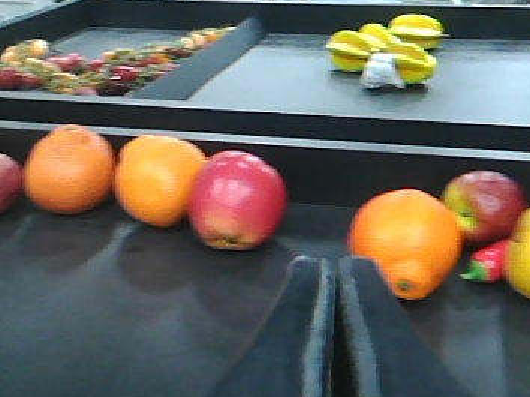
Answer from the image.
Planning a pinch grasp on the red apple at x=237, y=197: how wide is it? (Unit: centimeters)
9cm.
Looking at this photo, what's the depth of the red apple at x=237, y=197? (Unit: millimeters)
696mm.
